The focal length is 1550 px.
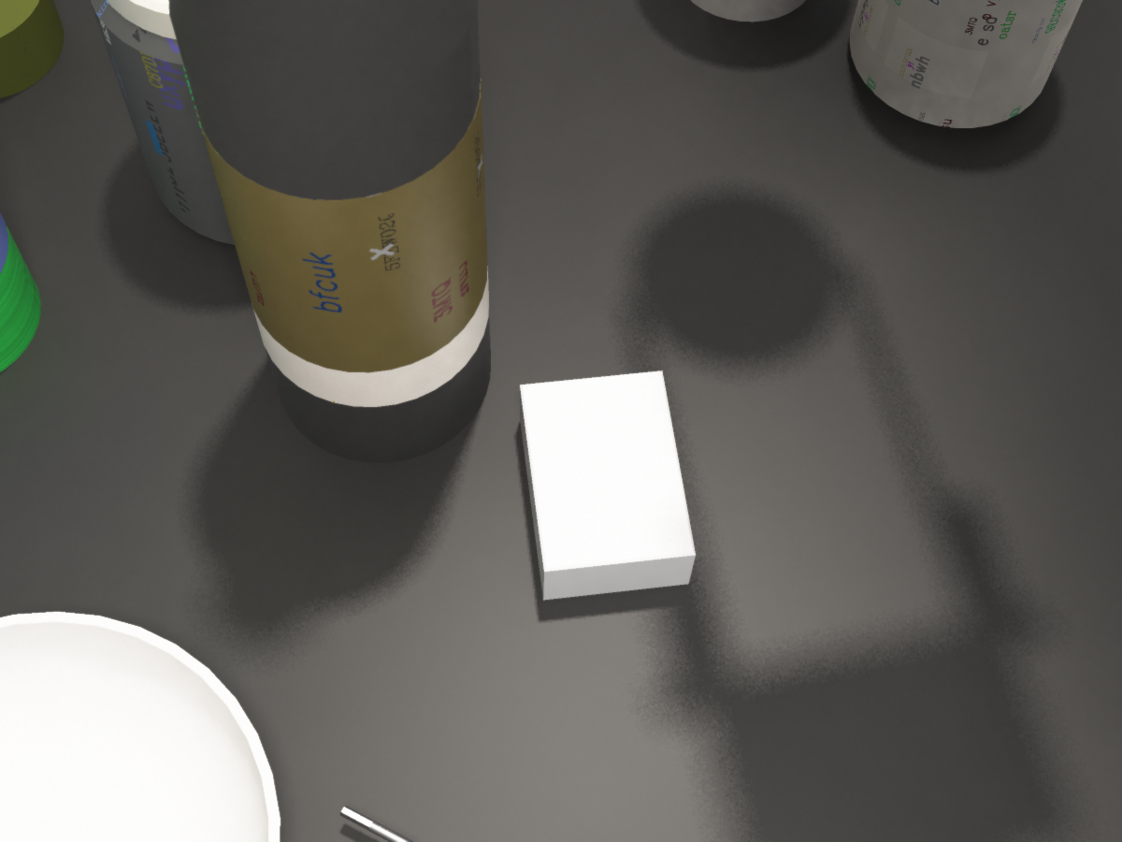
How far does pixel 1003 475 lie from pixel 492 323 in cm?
18.6

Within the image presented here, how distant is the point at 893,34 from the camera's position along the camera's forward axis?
22.57 inches

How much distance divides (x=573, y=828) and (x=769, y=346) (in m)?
0.186

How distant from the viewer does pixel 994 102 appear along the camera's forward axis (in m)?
0.585

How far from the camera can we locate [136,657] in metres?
0.459

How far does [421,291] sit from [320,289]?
29 mm

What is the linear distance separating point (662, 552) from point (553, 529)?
0.035 metres

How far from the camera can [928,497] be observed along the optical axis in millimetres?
528

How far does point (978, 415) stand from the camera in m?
0.544

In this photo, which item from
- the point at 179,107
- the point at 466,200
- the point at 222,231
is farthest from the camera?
the point at 222,231

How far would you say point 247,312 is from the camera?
0.557 meters

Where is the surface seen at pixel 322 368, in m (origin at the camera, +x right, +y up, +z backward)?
(-0.073, 0.016, -0.477)

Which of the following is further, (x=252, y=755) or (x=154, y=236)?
(x=154, y=236)

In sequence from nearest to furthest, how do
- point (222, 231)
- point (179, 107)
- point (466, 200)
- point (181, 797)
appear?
point (466, 200)
point (181, 797)
point (179, 107)
point (222, 231)

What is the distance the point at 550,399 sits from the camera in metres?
0.514

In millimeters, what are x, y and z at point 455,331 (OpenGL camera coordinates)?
(-33, 28, -480)

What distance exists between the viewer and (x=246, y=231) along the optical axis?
0.429m

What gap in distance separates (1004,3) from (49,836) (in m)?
0.414

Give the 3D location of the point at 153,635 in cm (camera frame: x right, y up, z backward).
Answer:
(-11.8, -6.2, -45.1)

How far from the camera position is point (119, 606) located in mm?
503

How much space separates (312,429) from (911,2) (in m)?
0.261

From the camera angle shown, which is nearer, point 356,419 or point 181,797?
point 181,797
